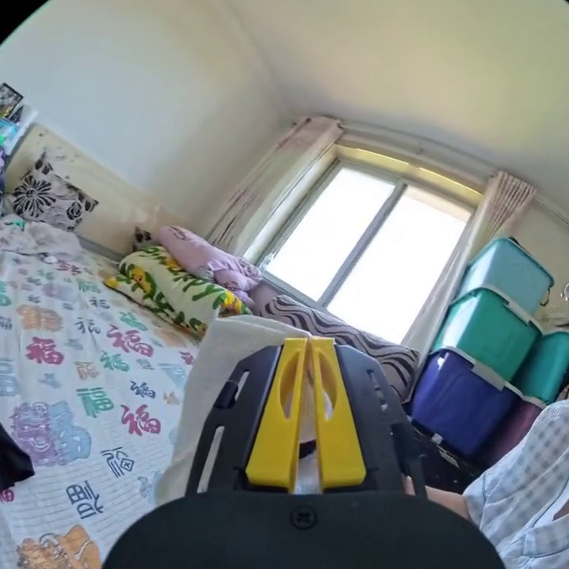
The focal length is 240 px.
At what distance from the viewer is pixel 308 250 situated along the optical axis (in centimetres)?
239.6

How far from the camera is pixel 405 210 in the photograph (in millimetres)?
2124

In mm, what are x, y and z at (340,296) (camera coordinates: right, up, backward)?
(501, -98, -2074)

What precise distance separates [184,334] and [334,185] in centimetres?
221.2

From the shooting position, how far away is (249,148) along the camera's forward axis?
9.024 feet

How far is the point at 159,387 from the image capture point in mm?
770

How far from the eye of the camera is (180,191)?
7.903 feet

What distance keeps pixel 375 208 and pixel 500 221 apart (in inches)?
47.57

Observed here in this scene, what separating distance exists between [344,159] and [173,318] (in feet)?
8.427

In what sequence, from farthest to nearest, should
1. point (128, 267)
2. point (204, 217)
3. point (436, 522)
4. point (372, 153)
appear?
point (204, 217) → point (372, 153) → point (128, 267) → point (436, 522)

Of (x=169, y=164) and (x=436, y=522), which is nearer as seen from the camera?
(x=436, y=522)

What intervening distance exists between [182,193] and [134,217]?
60.8 centimetres

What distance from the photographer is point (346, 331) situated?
1.450 metres

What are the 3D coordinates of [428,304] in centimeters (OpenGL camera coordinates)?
(110.6, -12.0, -160.8)

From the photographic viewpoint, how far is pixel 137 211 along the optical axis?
2084 millimetres

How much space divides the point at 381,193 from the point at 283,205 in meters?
1.025

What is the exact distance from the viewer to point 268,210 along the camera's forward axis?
2324 mm

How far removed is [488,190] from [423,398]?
188.1 cm

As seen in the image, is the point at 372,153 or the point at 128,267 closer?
the point at 128,267

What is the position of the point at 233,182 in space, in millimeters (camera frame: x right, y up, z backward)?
(-646, 1273, -2832)

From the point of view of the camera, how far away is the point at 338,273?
2092mm

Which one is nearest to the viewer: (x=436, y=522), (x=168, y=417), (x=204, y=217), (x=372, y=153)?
(x=436, y=522)
